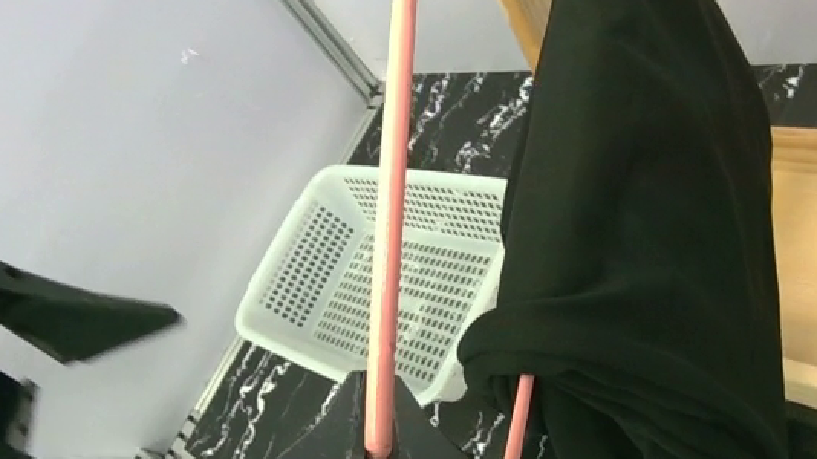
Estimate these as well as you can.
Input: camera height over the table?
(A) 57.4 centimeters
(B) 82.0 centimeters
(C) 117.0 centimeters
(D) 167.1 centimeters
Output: (A)
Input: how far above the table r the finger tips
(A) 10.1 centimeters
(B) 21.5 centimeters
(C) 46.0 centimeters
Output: (C)
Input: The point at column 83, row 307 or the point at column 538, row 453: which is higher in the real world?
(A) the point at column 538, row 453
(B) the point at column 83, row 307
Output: (B)
